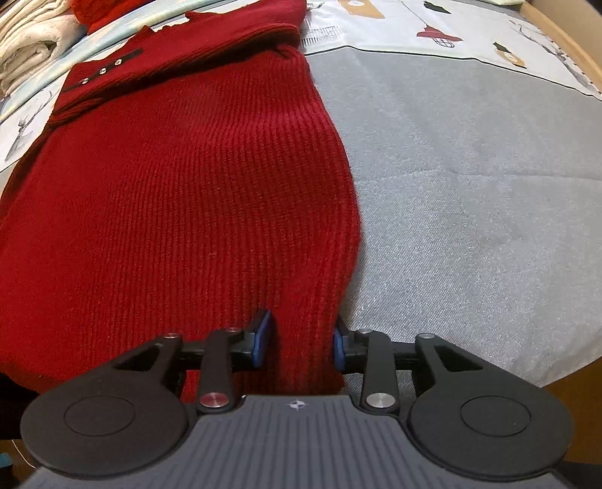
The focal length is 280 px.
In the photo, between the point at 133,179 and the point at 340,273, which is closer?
the point at 340,273

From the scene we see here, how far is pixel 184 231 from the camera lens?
168 mm

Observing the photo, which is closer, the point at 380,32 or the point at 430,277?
the point at 430,277

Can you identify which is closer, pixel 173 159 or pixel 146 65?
pixel 173 159

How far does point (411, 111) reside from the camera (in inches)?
9.09

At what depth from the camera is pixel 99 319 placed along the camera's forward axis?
0.470 feet

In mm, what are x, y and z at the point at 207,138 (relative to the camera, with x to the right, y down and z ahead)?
(-77, -97, 215)

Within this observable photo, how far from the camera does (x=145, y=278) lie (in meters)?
0.153

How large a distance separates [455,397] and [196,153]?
0.227m

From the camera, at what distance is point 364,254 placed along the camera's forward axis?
0.183 metres

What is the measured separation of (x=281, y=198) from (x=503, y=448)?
17.1cm

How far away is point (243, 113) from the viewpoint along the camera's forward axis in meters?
0.228

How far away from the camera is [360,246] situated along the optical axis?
185mm

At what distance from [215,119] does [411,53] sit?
0.862 ft

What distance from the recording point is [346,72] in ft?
0.855

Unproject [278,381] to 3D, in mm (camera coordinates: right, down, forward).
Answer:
(-11, 63, 130)

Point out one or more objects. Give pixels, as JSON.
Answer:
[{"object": "printed white cloth", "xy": [470, 26]}]

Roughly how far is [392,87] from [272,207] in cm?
19.7
